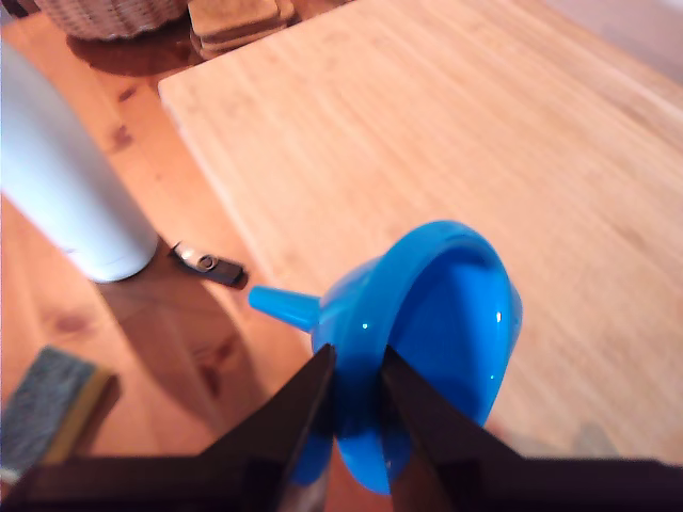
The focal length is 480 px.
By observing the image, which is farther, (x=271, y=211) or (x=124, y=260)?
(x=124, y=260)

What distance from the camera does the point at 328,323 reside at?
0.459 ft

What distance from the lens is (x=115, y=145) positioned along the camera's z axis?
52.0 cm

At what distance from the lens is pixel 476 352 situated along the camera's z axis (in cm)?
16.9

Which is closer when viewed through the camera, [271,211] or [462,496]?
[462,496]

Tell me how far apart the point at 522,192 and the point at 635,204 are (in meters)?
0.057

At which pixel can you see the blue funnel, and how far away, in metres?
(427, 321), 0.174 metres

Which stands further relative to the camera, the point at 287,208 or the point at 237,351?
the point at 237,351

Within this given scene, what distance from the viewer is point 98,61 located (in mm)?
607

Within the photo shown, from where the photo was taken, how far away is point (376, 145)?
0.969 ft

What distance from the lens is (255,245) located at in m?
0.265

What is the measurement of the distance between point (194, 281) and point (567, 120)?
1.016ft

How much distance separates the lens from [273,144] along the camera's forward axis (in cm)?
30.3

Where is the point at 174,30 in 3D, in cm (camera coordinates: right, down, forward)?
(-22.4, -29.3, 63.2)

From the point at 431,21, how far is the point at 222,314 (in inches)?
10.96

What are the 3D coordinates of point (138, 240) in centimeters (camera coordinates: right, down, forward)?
(-17.9, -1.3, 41.6)

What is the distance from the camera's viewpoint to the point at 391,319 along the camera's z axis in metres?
0.118

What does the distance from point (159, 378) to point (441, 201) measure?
25.4cm
